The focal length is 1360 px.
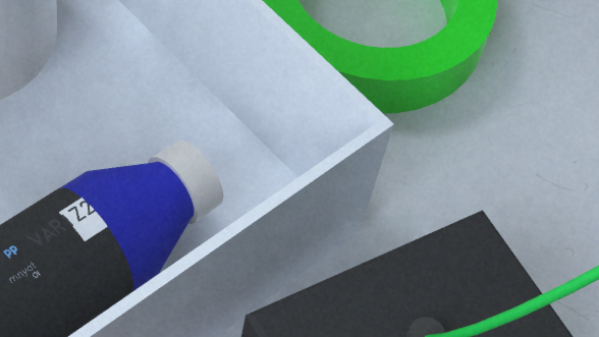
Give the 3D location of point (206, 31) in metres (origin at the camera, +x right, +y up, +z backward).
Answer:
(-0.038, 0.056, -0.559)

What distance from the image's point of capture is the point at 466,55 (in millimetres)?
587

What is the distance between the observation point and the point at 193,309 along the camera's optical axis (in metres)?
0.48

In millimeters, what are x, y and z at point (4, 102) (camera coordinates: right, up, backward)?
(-122, 27, -567)

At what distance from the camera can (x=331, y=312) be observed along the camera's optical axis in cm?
46.3

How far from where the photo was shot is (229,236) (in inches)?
18.11

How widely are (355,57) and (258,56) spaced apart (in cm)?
5.7

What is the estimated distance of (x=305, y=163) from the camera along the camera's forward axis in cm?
55.4

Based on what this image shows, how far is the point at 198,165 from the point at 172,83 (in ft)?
0.26

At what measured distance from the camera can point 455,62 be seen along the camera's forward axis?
584mm

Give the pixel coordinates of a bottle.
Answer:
(47, 272)

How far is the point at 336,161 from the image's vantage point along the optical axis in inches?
19.03

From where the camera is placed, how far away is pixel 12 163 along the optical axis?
550mm
